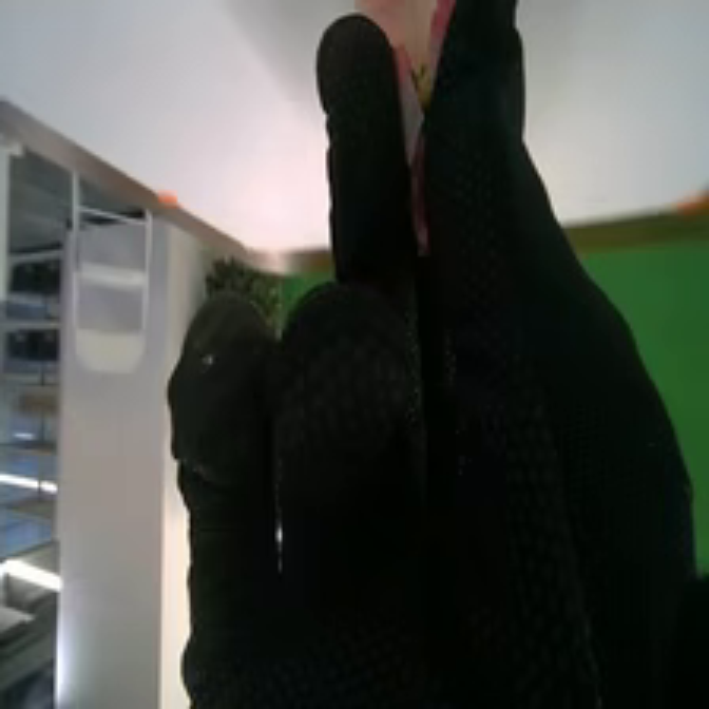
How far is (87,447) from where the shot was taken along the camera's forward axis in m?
2.719

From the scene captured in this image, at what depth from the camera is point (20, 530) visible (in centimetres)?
336.2

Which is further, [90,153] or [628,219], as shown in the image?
[628,219]

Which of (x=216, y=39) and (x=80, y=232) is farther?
(x=80, y=232)

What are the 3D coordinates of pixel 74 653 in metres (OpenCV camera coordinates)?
(-2.152, 1.287, 2.691)

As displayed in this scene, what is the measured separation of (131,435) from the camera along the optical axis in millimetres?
2653

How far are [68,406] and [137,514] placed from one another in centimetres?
77.8

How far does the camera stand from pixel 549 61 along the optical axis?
12.2 centimetres

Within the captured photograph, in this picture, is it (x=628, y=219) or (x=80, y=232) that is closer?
(x=628, y=219)

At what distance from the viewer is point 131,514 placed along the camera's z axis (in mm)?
2635

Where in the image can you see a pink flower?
(403,20)

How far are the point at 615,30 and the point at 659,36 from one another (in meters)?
0.015

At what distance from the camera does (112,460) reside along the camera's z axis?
8.774ft

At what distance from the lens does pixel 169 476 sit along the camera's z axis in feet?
8.741

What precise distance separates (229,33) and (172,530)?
9.920 feet

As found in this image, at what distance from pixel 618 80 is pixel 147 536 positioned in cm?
308.8

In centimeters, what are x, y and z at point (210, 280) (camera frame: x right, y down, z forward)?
(-122.8, -33.8, 297.0)

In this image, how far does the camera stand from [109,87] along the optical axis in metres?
0.138
